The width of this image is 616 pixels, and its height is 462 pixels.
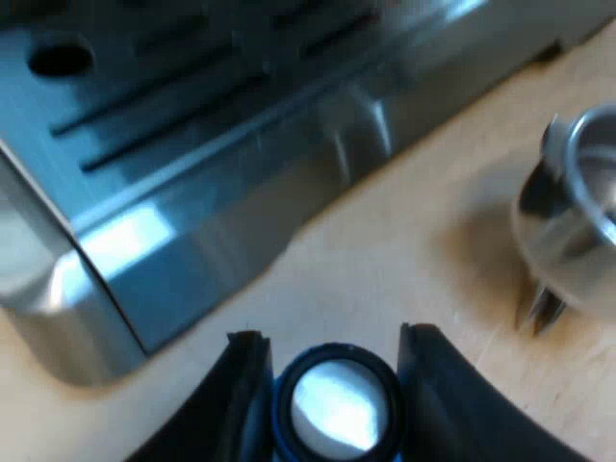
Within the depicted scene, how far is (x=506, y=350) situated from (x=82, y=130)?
0.518 feet

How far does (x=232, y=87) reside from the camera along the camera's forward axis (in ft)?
0.60

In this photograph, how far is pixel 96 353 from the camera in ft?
0.53

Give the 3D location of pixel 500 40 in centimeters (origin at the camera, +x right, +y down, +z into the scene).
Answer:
(7.1, -7.9, 22.7)

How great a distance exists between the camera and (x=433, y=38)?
0.683ft

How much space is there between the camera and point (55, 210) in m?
0.15

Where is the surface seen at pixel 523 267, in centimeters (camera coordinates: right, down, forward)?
(8.1, 0.8, 22.9)

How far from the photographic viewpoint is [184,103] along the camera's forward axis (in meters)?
0.18

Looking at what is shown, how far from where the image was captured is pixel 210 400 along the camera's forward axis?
89mm

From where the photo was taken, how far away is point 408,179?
245 millimetres

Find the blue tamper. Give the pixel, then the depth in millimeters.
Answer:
[337,404], 105 millimeters

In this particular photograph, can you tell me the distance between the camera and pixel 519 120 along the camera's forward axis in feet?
0.89

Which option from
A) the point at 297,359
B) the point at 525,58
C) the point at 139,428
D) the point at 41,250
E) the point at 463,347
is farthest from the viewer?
the point at 525,58

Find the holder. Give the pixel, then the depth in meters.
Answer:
(578,221), 0.162 meters

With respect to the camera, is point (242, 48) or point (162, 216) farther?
point (242, 48)

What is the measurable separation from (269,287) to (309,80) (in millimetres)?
74

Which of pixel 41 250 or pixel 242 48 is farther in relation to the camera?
pixel 242 48

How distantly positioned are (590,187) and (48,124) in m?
0.17
